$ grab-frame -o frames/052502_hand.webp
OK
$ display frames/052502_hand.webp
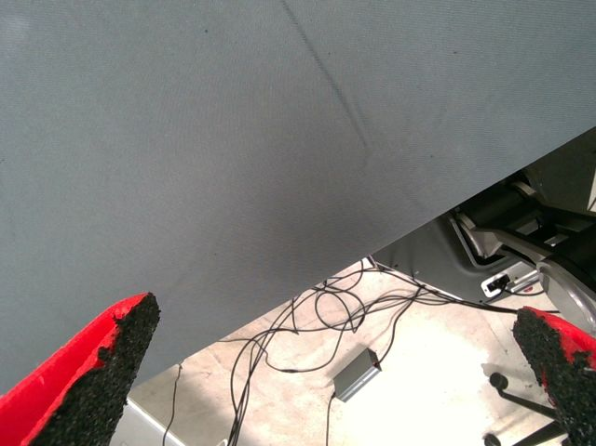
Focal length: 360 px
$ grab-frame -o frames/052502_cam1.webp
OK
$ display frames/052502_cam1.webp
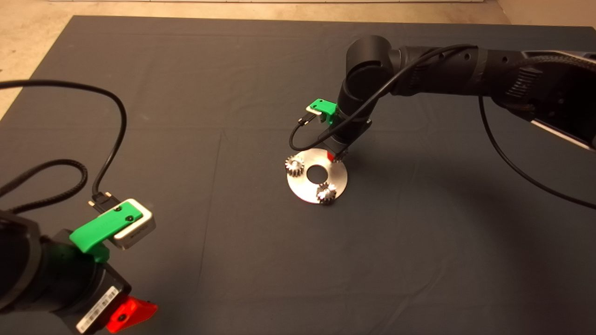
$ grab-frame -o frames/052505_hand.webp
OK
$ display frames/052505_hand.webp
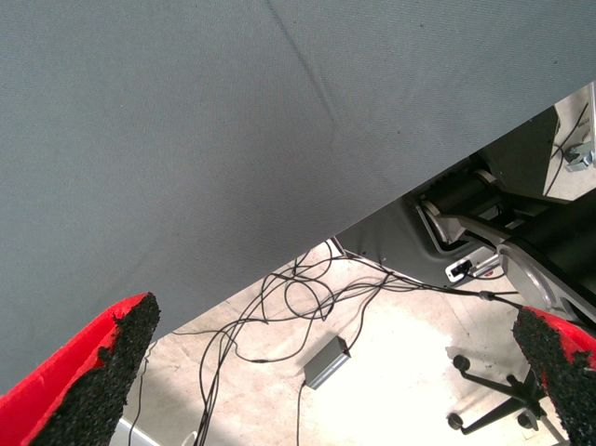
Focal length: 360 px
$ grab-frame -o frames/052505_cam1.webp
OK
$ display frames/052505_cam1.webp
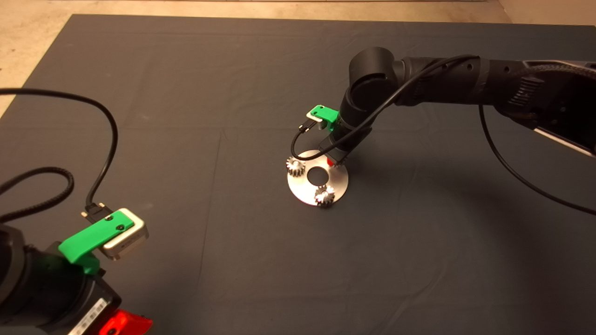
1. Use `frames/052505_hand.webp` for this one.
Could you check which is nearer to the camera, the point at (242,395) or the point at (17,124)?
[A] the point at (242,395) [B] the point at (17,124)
B
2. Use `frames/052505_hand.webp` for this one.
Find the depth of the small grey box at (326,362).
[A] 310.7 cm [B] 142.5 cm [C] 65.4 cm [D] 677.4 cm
B
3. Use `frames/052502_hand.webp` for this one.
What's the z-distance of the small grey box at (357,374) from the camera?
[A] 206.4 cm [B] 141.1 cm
B
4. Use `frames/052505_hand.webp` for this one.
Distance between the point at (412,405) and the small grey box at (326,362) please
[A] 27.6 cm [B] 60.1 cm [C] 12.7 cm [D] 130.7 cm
B
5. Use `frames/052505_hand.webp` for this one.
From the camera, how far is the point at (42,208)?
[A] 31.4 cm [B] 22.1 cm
B
